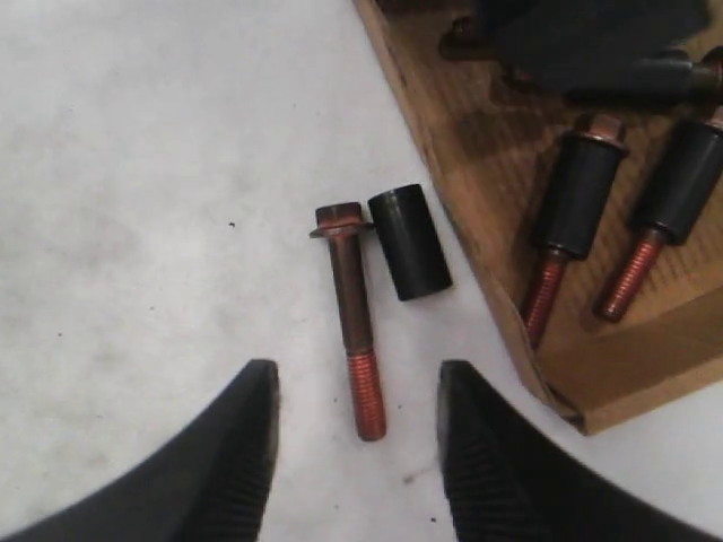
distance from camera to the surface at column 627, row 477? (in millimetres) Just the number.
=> 181
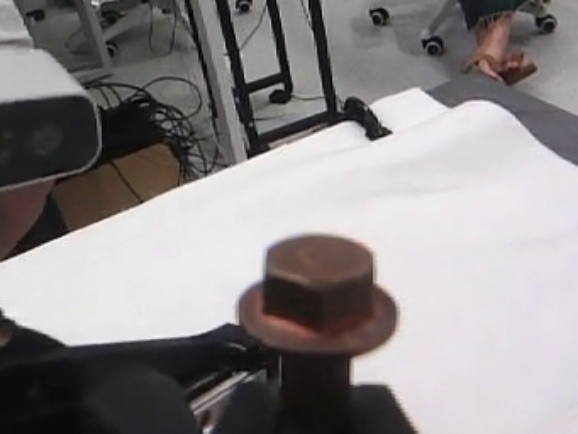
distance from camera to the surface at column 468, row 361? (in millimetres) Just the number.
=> 518
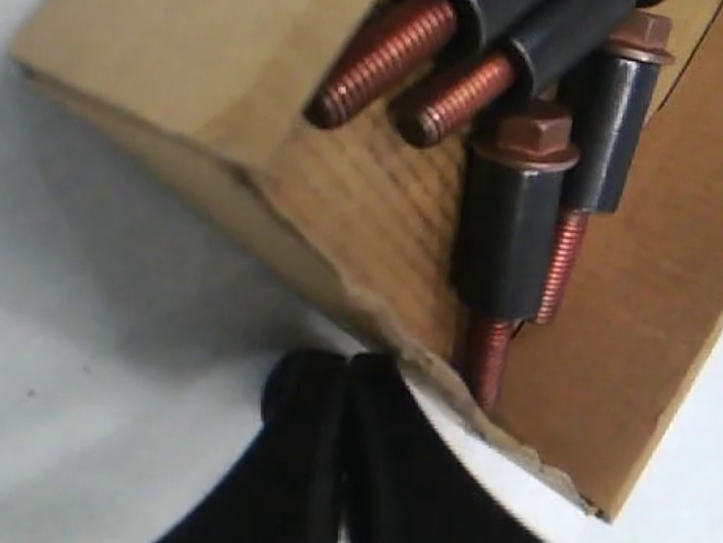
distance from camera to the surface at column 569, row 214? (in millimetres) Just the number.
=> 178
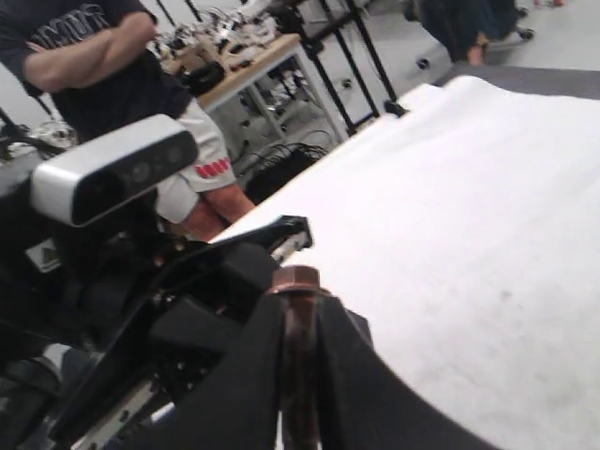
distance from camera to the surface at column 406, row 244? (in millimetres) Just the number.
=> 500
